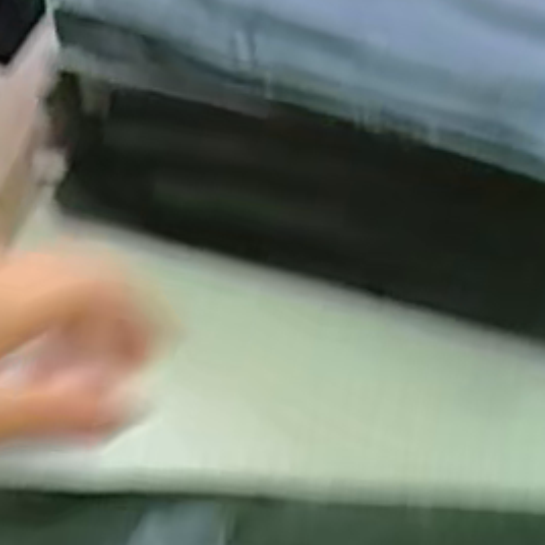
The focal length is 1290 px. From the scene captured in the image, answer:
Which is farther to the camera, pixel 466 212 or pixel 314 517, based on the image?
pixel 466 212

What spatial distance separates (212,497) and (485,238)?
0.162 m

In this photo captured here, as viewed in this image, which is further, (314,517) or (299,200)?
(299,200)

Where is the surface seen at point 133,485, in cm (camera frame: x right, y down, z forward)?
(-4.6, 7.0, 43.4)

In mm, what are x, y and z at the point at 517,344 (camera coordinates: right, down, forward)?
(100, 29, 532)

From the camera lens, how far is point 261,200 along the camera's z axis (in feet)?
1.776

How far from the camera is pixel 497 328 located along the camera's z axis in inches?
21.12

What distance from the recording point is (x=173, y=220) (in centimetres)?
55.0

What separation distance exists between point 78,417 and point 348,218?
6.79 inches

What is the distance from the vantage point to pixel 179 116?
1.788ft

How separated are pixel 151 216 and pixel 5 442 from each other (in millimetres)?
173

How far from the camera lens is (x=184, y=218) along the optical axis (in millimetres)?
549

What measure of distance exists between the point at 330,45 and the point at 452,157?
13.9cm

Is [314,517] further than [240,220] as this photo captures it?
No

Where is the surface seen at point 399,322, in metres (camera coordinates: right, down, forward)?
(0.052, 0.020, 0.534)

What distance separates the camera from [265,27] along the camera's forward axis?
0.635 meters

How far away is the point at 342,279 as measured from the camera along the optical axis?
0.542 metres

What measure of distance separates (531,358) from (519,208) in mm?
61

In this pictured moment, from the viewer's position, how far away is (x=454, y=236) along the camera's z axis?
1.733 feet

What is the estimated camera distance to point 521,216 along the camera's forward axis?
0.519 m

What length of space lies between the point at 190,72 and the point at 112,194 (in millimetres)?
63
